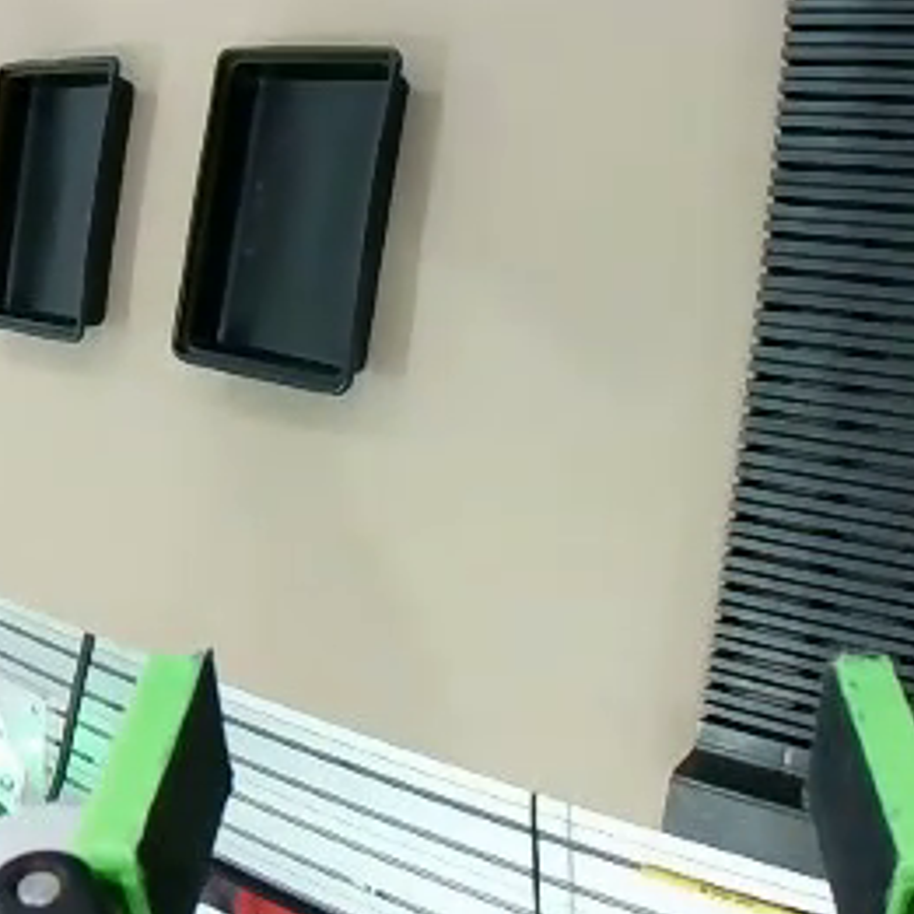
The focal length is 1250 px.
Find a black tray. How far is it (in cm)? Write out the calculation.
Location: (302, 127)
Edges: (265, 380), (315, 51)
Span in pixels = sqrt((315 - 265)**2 + (380 - 51)**2) = 333 px
True span ~ 19.0 cm
Distance from the camera = focal length * true span / span in pixels = 1250 * 19.0 / 333 = 71.3 cm
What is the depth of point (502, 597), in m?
0.643
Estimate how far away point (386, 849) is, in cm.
85.2
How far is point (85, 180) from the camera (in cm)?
83.5
